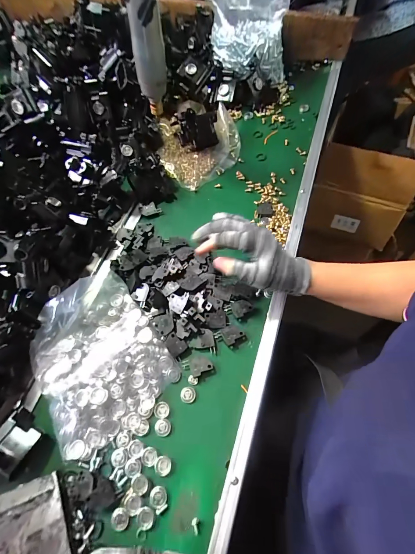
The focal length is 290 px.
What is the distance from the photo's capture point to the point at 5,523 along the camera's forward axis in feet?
0.963

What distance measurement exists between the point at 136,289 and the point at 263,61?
0.531 meters

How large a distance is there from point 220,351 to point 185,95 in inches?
19.43

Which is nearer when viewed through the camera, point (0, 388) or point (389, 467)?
point (389, 467)

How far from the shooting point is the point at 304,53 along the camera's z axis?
24.48 inches

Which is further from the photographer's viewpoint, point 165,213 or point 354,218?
point 354,218

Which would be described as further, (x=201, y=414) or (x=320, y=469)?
(x=201, y=414)

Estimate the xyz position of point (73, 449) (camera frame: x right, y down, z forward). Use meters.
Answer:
(-0.155, 0.198, 0.329)

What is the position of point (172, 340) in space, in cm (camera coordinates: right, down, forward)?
(-4.6, 8.3, 37.4)

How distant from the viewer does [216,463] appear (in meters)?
0.325

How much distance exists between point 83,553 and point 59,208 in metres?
0.404

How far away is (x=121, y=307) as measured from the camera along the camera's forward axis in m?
0.405

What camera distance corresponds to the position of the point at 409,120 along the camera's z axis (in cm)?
83.2

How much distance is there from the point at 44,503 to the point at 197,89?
2.228 ft

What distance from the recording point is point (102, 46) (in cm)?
51.0

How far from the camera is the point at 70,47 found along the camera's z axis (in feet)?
1.655

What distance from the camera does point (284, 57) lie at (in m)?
0.610

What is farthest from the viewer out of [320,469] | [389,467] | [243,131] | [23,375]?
[243,131]

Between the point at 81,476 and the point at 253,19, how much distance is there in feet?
2.747

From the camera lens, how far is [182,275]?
0.421 meters

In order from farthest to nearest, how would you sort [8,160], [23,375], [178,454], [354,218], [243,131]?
[354,218]
[243,131]
[8,160]
[23,375]
[178,454]

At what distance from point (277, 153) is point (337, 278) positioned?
29.9 cm

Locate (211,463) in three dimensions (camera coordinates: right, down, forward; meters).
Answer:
(0.005, 0.212, 0.325)
